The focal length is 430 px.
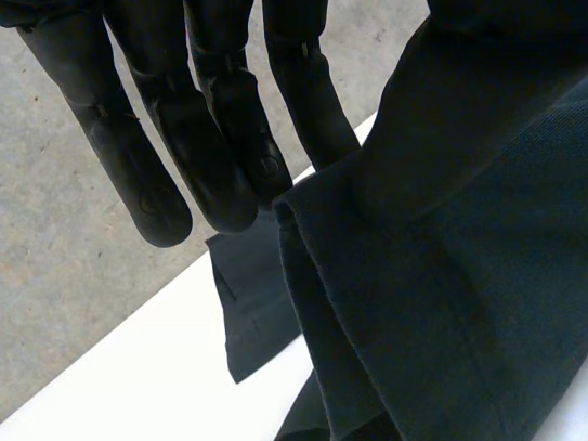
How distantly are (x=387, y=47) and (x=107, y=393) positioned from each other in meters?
0.736

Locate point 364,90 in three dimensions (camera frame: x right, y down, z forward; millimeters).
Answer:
(129, -239, 796)

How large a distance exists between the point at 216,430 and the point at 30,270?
0.390m

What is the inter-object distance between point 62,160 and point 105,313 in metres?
0.228

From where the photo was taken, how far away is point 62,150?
0.582m

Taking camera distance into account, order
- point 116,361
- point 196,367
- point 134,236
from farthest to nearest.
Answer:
point 134,236 > point 116,361 > point 196,367

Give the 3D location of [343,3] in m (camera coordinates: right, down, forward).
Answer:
(0.088, -0.385, 0.767)

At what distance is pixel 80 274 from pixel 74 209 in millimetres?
94

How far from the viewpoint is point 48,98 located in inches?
22.52

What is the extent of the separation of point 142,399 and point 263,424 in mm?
183

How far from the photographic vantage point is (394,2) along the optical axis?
2.672 feet

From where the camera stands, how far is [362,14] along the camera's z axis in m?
0.785

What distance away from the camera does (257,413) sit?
332 mm

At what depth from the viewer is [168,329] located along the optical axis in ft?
1.716

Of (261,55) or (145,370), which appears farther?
(261,55)

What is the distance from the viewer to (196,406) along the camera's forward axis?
380mm

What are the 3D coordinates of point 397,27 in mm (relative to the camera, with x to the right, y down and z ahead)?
(196, -365, 821)

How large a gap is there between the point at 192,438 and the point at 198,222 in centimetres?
37.3

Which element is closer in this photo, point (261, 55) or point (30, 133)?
point (30, 133)

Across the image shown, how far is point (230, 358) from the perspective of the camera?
0.410 meters

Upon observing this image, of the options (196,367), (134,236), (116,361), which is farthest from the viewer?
(134,236)

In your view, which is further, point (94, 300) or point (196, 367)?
point (94, 300)

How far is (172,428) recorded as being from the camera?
0.373 m
